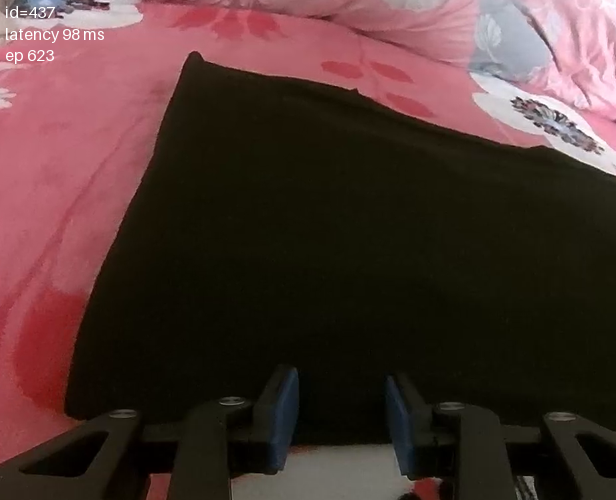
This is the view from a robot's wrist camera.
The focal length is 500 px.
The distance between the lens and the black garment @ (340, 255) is 21.2 cm.
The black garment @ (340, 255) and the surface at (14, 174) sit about 15.6 cm from each other.
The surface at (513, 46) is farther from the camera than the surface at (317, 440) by 42.4 cm.
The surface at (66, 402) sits 12.9 cm from the camera.
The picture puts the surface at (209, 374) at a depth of 14.9 cm.
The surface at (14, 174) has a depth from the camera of 20.2 cm.
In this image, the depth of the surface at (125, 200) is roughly 20.9 cm.
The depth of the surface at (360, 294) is 19.8 cm.
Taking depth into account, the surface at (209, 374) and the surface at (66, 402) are 4.5 cm apart.
